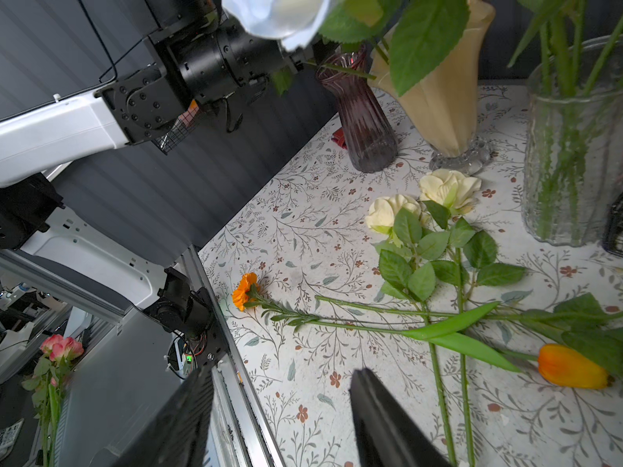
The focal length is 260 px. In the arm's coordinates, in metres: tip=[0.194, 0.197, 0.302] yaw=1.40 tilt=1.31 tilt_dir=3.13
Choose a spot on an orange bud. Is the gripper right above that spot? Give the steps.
Orange bud: pixel (571, 367)
Spot straight below the gripper: below the image
Error right in the image ≈ 0.150 m
Error up in the image ≈ 0.061 m
Image right, in the arm's axes = (cos(yaw), sin(yaw)) = (cos(1.40), sin(1.40)) = (0.170, 0.985)
Image up, in the arm's axes = (-sin(yaw), cos(yaw)) = (-0.985, 0.170)
Move = error right × image right + error up × image up = 0.150 × (0.170, 0.985) + 0.061 × (-0.985, 0.170) = (-0.035, 0.158) m
Goal = tip + move = (0.194, 0.197) + (-0.035, 0.158) = (0.159, 0.355) m
Distance to move = √((-0.035)² + 0.158²) = 0.162 m
Lined up (within 0.02 m)? 0.162 ≥ 0.02, so no
